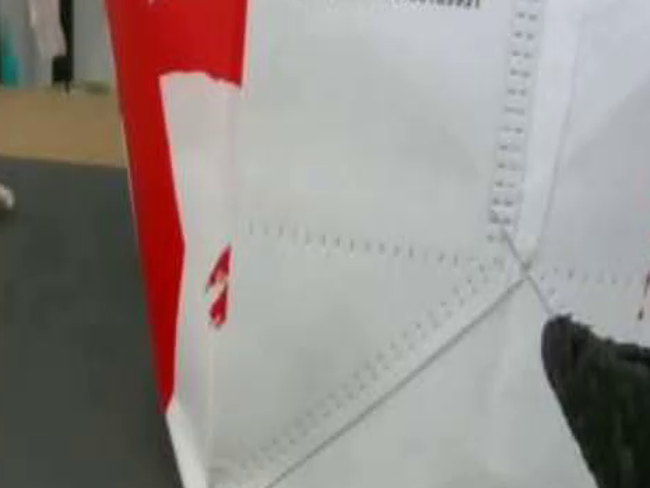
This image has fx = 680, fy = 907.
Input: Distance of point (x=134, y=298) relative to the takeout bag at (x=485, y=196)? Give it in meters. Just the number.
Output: 0.249
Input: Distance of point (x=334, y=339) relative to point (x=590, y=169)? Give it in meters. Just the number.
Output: 0.091
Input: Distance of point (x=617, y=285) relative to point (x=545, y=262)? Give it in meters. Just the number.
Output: 0.026
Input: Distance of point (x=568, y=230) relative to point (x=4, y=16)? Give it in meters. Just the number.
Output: 0.958
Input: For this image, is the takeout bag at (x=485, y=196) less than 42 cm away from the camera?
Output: yes
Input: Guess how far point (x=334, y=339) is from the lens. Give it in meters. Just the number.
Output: 0.243
